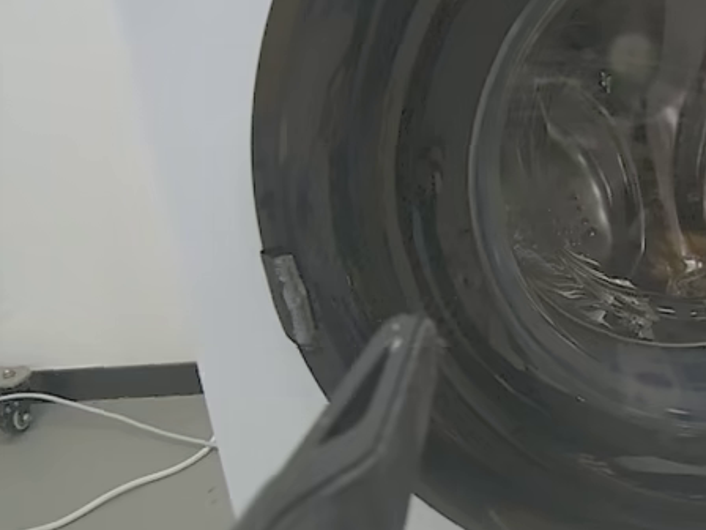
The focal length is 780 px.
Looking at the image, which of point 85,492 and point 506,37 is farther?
point 85,492

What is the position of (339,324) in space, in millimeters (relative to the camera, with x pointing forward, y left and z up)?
(410, 5, -30)

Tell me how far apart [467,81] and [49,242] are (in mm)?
932

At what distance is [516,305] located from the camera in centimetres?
43.3

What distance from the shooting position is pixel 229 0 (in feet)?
1.248

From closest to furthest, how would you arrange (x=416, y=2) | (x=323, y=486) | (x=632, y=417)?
(x=323, y=486)
(x=416, y=2)
(x=632, y=417)

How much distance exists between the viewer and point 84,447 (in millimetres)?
1189

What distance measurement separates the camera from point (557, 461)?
444mm

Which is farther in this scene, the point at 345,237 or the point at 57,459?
the point at 57,459

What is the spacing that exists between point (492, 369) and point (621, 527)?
13.2 centimetres

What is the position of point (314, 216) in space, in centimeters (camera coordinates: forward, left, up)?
(39.0, 1.6, 2.3)

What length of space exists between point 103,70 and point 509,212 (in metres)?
0.750

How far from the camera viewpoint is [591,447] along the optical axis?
0.443 meters

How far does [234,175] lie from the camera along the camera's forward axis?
0.417m

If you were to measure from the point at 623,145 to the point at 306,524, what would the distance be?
385 mm

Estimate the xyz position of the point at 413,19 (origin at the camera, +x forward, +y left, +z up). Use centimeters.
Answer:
(35.5, -2.7, 10.9)

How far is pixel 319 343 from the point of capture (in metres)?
0.412

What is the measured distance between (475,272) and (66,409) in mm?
1000

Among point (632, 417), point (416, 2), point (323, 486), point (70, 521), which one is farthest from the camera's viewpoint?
point (70, 521)

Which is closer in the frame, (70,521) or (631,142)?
(631,142)

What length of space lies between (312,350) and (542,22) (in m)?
0.198

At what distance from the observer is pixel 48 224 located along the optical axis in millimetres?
1178

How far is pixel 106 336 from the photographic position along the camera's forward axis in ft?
4.123
